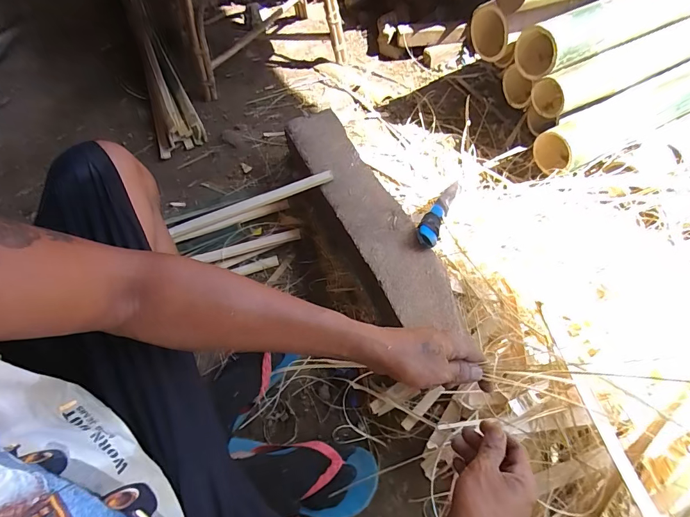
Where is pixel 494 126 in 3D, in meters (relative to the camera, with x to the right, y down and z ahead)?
(0.380, -0.338, 0.993)

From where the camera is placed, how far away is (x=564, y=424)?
1.758 ft

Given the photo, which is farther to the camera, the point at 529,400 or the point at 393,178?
the point at 393,178

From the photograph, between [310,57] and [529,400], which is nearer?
[529,400]

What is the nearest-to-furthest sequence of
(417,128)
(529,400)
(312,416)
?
1. (529,400)
2. (312,416)
3. (417,128)

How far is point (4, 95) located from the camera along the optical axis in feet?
3.691

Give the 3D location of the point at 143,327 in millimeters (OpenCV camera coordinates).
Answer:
(-170, 59, 323)

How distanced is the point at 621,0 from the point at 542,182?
0.449m

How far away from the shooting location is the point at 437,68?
1.140 metres

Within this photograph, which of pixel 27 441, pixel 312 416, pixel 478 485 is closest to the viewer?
pixel 27 441

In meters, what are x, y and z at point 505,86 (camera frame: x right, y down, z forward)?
(0.410, -0.441, 0.998)

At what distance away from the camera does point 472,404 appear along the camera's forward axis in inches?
22.81

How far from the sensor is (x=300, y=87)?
1.114m

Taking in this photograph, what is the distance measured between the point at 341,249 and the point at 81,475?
57.5 centimetres

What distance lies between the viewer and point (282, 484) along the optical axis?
51.0 centimetres

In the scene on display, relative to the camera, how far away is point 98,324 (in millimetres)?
298

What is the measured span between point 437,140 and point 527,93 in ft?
0.765

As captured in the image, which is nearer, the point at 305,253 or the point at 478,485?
the point at 478,485

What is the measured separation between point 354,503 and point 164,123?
90.1cm

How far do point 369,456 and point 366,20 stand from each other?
1.371m

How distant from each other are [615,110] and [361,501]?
3.022ft

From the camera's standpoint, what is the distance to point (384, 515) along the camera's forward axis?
597 mm

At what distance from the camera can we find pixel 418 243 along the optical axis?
616 mm
